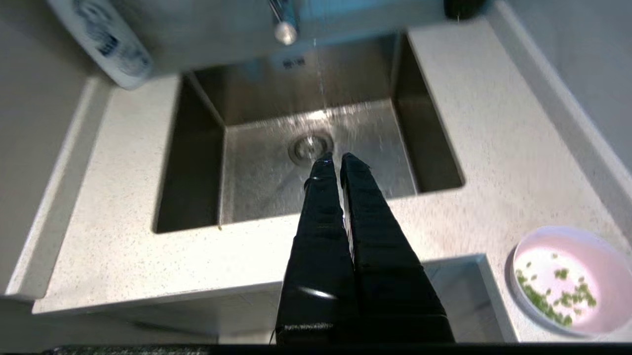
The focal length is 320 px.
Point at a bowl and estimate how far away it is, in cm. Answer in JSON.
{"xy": [567, 280], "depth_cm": 37.9}
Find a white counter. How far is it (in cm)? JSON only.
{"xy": [514, 147], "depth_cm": 48.0}
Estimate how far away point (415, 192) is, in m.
0.69
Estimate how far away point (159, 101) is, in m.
0.65
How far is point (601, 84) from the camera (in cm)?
41.0
